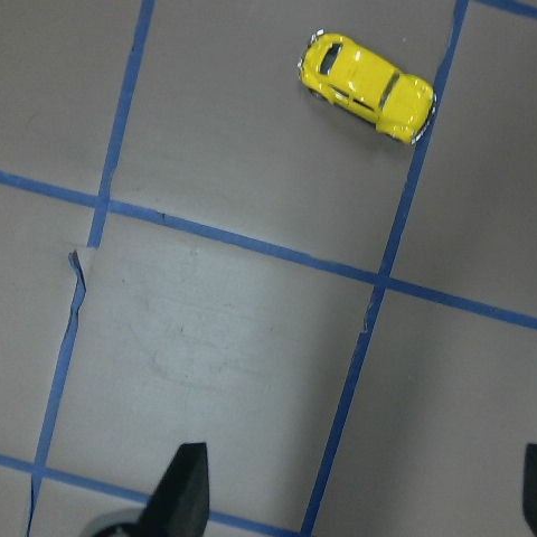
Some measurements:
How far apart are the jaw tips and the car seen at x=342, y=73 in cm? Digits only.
31.3
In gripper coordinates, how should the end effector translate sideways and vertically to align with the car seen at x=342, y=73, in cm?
right 0.4, then up 18.2
